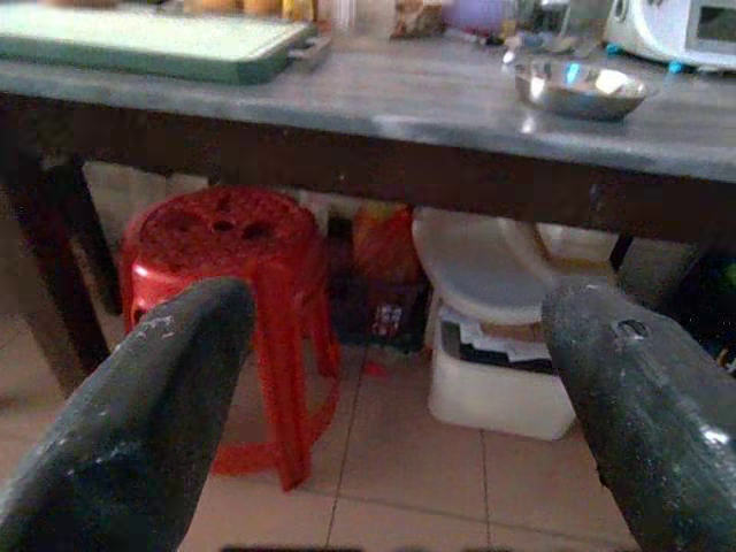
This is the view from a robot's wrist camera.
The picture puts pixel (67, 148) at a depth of 46 cm.
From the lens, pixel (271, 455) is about 82 cm away.
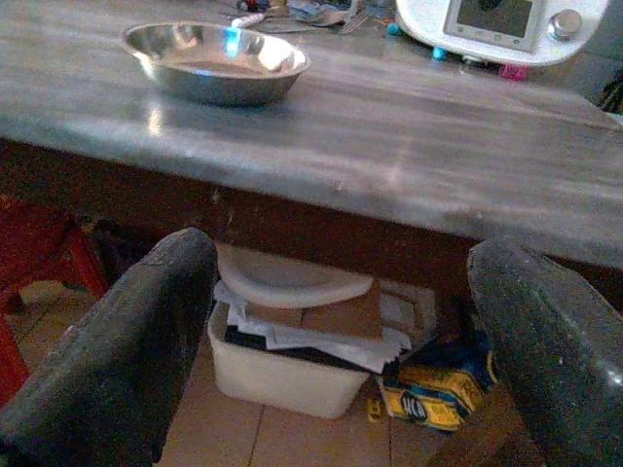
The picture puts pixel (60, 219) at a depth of 60 cm.
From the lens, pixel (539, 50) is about 51 cm away.
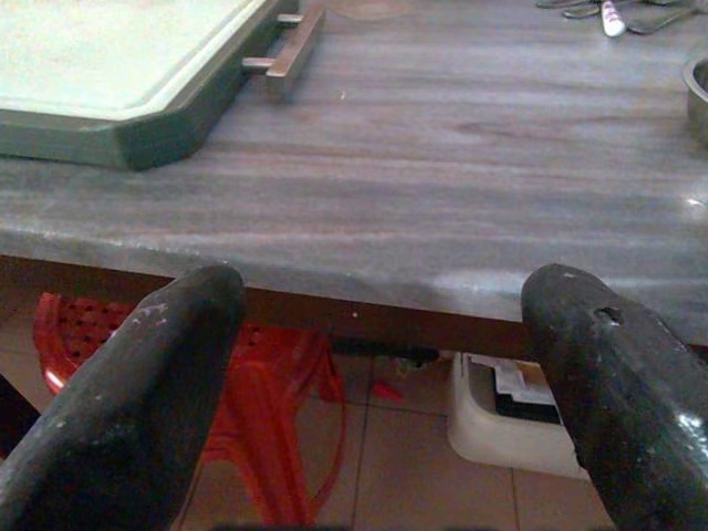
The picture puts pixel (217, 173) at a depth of 20 cm.
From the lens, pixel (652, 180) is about 20 cm away.
